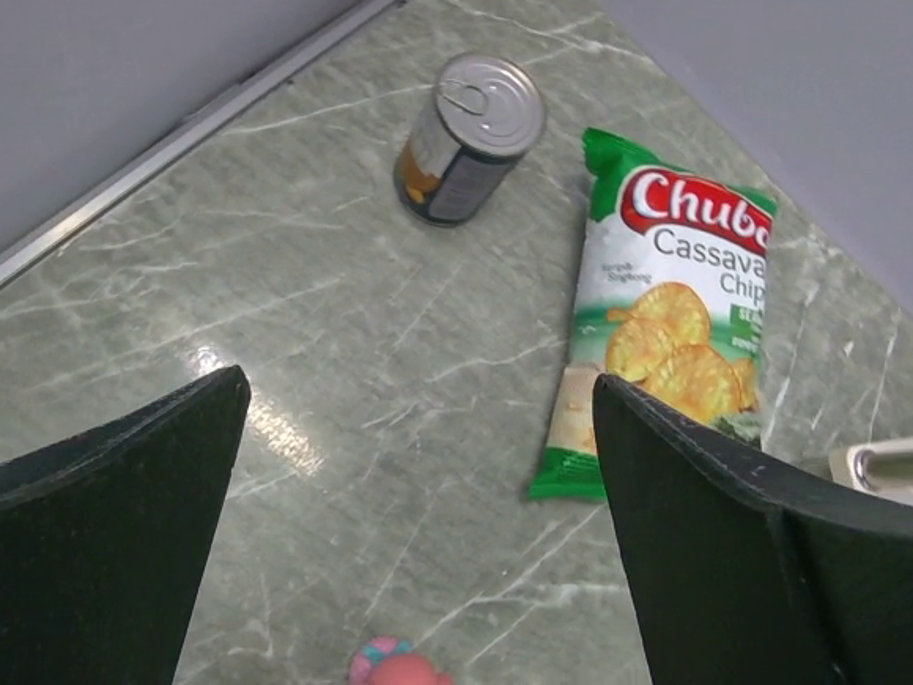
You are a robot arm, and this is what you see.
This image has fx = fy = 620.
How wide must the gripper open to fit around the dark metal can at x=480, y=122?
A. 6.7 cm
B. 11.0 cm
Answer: A.
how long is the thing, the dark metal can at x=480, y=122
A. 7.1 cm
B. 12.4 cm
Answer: B.
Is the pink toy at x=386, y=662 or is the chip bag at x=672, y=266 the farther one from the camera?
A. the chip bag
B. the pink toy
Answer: A.
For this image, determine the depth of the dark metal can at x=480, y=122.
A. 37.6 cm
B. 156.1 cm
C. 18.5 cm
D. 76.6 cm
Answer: A.
